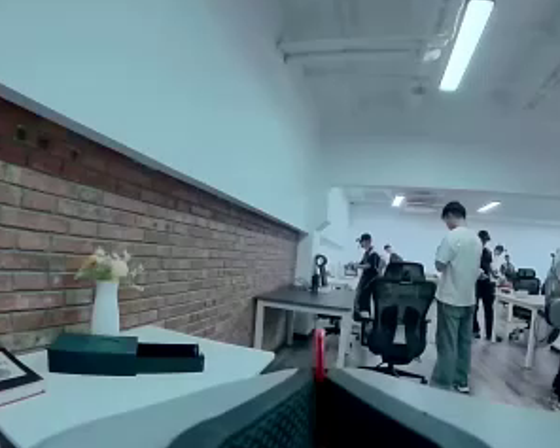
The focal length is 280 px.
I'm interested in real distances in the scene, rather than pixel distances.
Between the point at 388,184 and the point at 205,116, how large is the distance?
2618 millimetres

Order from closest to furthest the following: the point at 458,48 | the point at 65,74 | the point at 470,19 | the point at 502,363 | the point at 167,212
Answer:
the point at 65,74, the point at 167,212, the point at 470,19, the point at 458,48, the point at 502,363

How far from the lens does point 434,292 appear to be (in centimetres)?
205.6

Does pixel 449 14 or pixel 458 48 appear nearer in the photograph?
pixel 449 14

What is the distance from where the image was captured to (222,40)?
1386mm

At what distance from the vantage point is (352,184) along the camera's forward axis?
347.2 cm

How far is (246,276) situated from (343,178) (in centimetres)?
193.3

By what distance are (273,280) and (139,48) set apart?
232.5 cm

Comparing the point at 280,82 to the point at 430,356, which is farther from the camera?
the point at 430,356

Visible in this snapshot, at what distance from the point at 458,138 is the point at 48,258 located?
3911 mm

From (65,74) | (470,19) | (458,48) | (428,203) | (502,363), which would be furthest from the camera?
(428,203)

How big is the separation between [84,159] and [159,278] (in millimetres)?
639

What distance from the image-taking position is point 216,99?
4.651 ft

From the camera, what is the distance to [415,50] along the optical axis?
191.1cm

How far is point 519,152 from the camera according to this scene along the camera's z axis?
281.9cm

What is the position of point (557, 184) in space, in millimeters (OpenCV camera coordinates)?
(3423, -537, 2619)

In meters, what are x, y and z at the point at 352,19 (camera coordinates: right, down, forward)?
(0.616, -1.854, 2.223)

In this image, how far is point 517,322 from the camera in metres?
3.392

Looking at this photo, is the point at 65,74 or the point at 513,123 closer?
the point at 65,74

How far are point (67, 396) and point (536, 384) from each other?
3511mm

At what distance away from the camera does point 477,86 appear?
2847 millimetres

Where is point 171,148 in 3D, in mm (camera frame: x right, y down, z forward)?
(-446, -309, 1132)

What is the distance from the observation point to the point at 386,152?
11.049 ft
